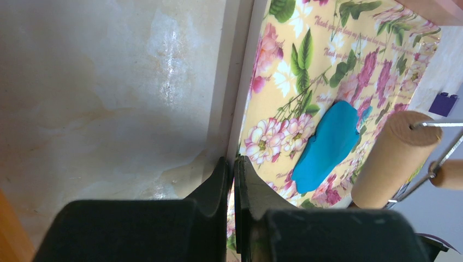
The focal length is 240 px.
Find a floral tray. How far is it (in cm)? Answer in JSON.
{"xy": [346, 50], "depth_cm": 18.2}
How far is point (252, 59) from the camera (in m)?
0.123
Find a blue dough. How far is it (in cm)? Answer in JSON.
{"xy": [332, 143], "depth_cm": 22.6}
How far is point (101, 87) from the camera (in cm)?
9.1
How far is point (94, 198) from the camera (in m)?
0.108
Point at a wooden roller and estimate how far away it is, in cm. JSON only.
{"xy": [447, 179], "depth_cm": 16.5}
